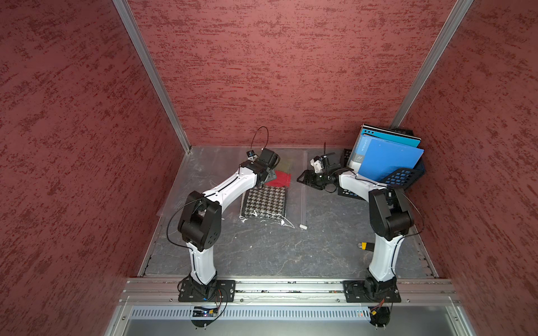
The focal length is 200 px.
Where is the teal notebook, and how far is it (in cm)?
(373, 131), 87.6 cm
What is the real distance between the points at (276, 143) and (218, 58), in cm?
55.5
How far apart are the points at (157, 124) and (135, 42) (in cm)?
33.4
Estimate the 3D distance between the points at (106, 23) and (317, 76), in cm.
78.8
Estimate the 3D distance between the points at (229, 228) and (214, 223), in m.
0.459
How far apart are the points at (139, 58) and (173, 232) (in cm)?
74.8
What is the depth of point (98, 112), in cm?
64.2
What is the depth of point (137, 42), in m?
0.798
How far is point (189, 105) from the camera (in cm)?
104.5
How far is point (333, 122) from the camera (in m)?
1.114
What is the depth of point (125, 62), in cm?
75.5
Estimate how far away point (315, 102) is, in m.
1.018
